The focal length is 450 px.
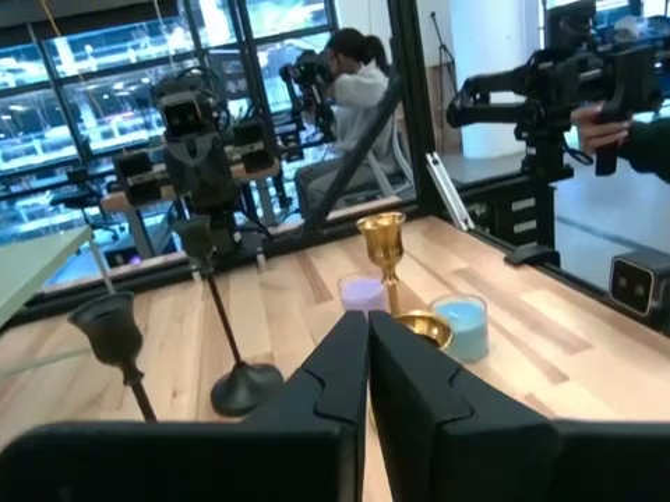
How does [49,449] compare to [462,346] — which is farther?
[462,346]

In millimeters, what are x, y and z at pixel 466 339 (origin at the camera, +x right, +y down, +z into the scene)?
(113, 76, 390)

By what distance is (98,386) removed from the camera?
48.4 cm

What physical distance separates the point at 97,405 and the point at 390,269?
1.142 feet

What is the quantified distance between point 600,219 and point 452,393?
3.132m

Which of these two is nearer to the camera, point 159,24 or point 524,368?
point 524,368

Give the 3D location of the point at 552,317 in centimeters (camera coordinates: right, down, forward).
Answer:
(20.9, 6.4, 43.8)

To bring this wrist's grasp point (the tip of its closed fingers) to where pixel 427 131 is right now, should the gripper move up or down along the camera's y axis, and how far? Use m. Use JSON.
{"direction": "up", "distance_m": 0.218}

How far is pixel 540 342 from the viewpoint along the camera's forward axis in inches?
15.97

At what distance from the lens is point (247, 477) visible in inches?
1.40

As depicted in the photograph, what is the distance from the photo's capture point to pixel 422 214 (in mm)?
807

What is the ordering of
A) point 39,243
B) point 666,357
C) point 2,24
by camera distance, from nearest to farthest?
point 666,357 → point 39,243 → point 2,24

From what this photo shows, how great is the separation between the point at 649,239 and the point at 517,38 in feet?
6.889

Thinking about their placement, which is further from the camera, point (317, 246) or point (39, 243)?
point (317, 246)

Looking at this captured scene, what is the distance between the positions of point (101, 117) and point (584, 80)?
399.1 cm

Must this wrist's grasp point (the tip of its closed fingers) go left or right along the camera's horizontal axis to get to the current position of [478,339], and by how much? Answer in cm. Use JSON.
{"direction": "right", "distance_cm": 11.6}

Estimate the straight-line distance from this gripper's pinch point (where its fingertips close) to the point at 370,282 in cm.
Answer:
40.0

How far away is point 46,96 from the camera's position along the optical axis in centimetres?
374.1

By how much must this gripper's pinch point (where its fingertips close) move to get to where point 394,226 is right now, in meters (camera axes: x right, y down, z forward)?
(0.030, -0.036, 0.183)

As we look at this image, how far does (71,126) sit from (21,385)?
3922mm

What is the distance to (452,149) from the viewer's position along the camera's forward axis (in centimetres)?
496.2

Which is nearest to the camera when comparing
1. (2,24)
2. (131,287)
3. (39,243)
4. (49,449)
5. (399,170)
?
(49,449)

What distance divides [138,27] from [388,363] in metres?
4.558

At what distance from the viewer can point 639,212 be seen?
8.955 ft

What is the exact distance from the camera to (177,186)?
0.514m

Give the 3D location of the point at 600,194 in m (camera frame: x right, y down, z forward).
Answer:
(1.853, -0.393, 3.169)

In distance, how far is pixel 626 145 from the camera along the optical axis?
0.697 metres
